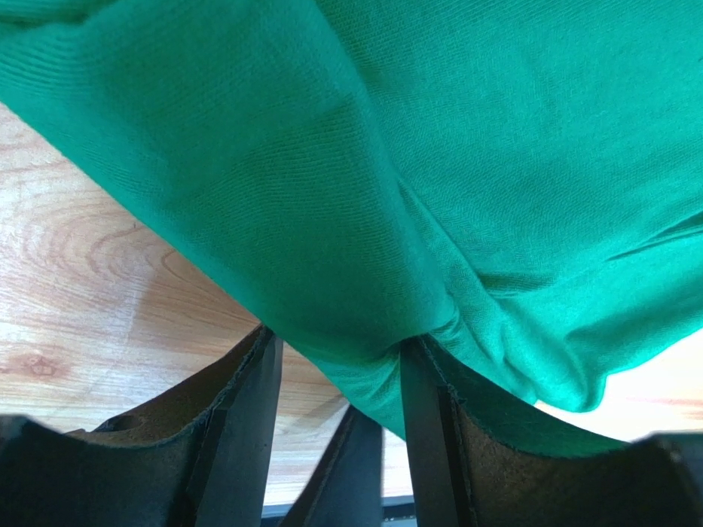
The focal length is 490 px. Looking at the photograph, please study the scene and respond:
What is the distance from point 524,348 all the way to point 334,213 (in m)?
0.10

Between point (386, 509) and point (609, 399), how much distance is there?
0.545 ft

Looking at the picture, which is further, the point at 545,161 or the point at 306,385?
the point at 306,385

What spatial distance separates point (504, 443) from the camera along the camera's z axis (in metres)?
0.06

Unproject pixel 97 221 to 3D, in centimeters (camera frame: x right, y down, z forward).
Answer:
(-5.6, -0.9, 10.7)

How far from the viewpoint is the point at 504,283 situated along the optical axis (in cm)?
15.9

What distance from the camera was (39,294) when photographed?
0.384 ft

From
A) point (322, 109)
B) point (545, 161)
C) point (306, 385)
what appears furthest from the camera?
point (306, 385)

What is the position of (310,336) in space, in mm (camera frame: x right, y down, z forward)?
(-12, 21, 142)

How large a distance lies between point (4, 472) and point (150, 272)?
96 mm

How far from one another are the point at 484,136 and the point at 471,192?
17 mm

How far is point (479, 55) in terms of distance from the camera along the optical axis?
0.342 ft

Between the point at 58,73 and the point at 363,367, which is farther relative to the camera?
the point at 363,367

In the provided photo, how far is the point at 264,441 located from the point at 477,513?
0.200 ft

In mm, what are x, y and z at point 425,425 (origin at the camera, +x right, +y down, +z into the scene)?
(15, 32, 97)

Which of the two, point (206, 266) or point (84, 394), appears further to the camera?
point (84, 394)

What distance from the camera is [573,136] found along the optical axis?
12.8 centimetres

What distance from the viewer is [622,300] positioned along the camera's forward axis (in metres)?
0.19

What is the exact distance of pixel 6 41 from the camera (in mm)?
77

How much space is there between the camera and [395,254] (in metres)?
0.13

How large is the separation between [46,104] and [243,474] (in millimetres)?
75

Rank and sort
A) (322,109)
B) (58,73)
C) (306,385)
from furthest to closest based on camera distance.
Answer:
(306,385), (322,109), (58,73)

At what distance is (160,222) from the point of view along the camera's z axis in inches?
4.35
